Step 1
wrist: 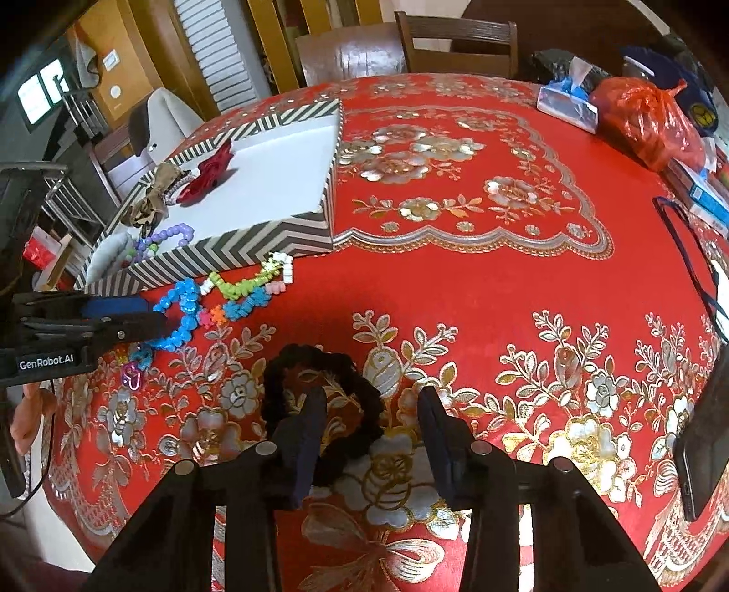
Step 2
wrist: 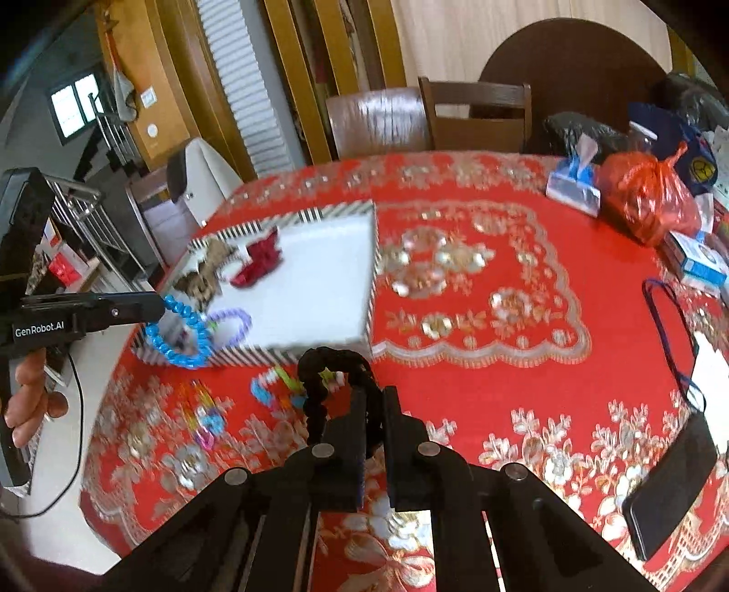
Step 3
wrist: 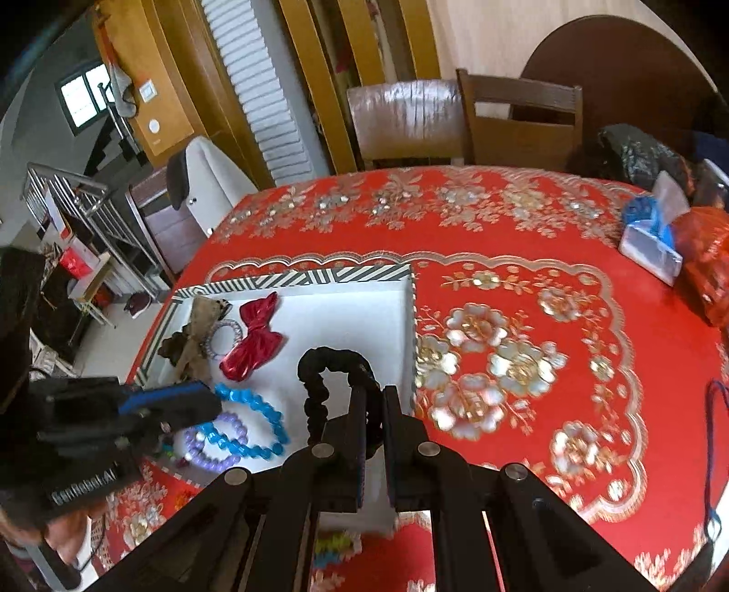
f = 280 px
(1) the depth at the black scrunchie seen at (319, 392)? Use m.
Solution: 0.15
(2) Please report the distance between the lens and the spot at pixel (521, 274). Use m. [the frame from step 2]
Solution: 0.29
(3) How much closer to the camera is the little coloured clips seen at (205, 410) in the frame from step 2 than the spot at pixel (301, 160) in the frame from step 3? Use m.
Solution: 0.68
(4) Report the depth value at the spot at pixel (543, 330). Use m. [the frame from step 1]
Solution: 0.14
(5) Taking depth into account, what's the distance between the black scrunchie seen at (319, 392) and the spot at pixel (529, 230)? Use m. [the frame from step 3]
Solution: 0.33
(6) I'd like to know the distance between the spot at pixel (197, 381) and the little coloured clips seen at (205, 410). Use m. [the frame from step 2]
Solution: 0.04
